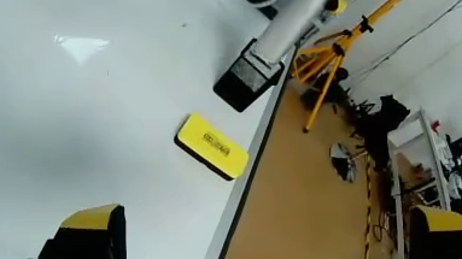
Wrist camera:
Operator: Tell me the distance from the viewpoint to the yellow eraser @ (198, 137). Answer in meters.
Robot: 0.349
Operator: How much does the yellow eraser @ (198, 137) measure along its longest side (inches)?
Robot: 4.3
